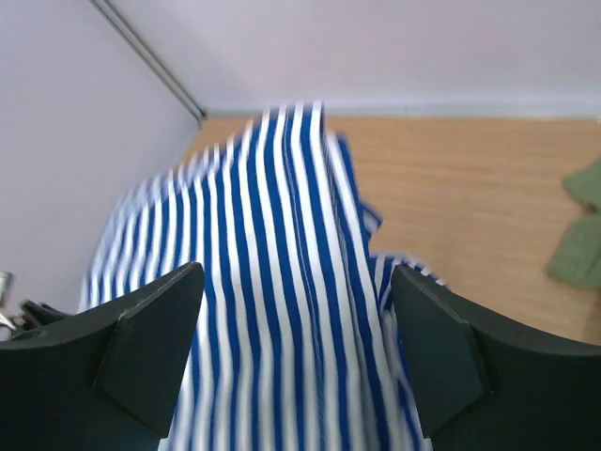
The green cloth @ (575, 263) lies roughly 384 mm from the fingertips.
